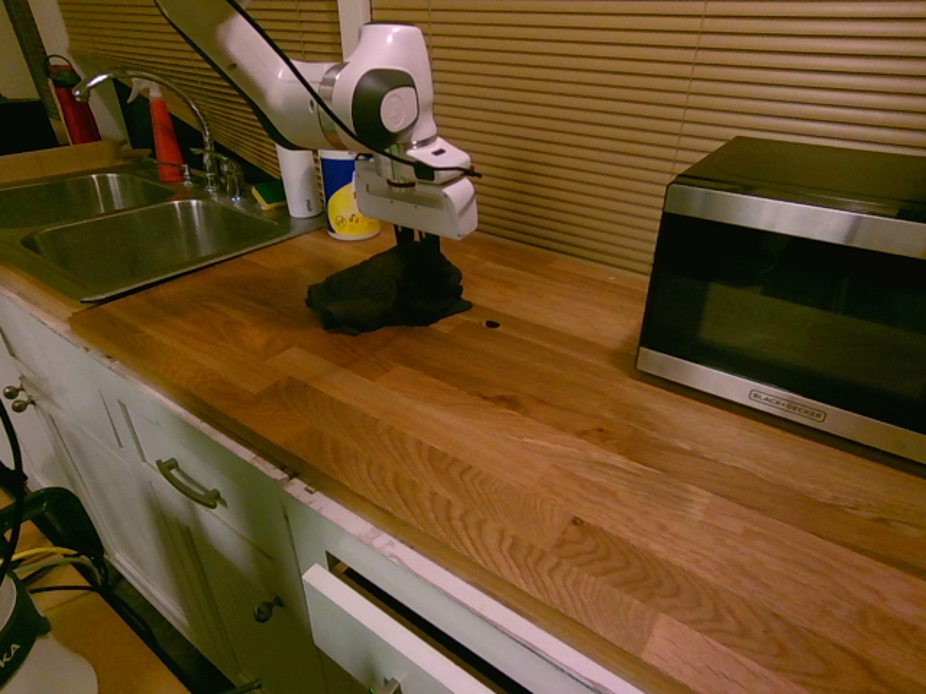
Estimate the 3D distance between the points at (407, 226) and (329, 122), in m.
0.21
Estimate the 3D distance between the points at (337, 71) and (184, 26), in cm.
15.2
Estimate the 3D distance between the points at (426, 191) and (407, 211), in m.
0.06
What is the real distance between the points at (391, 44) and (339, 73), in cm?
7.5
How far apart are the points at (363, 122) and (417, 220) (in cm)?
18.9
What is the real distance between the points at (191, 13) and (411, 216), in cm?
36.1
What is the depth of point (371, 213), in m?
0.83
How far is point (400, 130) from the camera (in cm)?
63.6
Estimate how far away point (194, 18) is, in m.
0.47
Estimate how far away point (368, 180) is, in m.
0.80
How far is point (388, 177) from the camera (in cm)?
73.3
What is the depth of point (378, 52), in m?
0.62
